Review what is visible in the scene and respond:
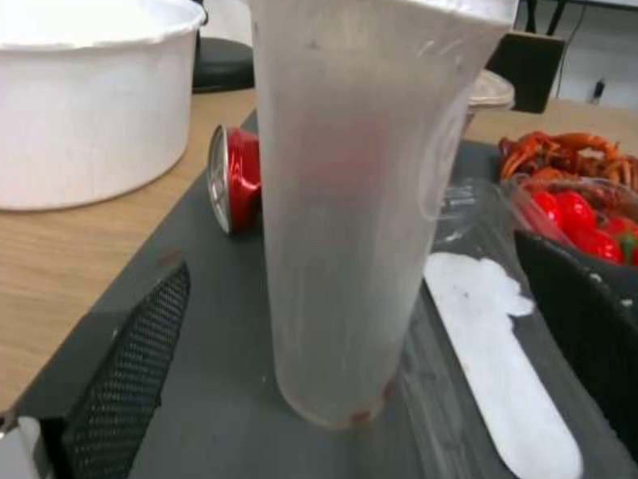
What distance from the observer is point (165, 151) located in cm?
29.6

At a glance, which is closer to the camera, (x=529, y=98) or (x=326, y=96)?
(x=326, y=96)

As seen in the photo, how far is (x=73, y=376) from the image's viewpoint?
0.243 ft

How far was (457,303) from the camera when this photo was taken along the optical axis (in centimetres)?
22.7

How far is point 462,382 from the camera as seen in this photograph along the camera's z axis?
0.188m

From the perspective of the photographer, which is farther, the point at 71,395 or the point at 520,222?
the point at 520,222

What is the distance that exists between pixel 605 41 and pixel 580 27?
176 mm

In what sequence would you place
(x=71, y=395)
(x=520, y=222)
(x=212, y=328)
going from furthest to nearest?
(x=520, y=222) → (x=212, y=328) → (x=71, y=395)

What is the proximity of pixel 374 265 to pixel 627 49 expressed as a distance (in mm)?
3097

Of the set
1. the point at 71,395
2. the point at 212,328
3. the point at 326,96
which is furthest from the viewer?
the point at 212,328

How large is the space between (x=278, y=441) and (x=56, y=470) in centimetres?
10.4

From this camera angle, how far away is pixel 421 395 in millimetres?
178

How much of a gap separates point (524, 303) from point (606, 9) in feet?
9.413

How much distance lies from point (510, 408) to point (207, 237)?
0.185 metres

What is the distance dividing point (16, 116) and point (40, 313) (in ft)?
0.297

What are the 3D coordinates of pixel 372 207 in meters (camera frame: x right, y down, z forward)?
(0.017, -0.008, 0.123)

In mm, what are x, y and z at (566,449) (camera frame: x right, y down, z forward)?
(103, 65, 166)

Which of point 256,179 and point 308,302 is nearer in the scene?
point 308,302

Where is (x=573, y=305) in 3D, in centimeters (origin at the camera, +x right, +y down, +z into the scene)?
(6.1, 1.2, 9.4)

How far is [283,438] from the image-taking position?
0.163 metres

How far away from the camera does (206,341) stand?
0.195 meters

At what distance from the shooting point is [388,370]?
0.554 ft

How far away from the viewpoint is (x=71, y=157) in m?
0.247
